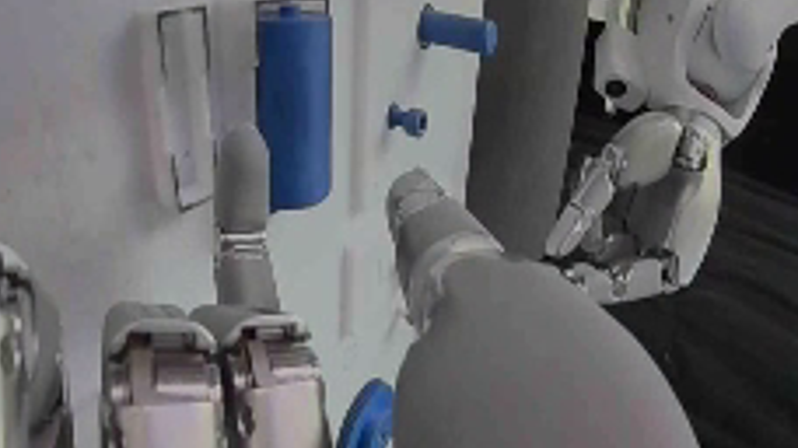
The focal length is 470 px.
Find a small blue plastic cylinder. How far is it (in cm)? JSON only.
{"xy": [295, 50], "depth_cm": 15.4}
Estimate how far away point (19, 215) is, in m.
0.121
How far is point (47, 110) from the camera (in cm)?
12.0
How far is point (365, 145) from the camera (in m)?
0.242
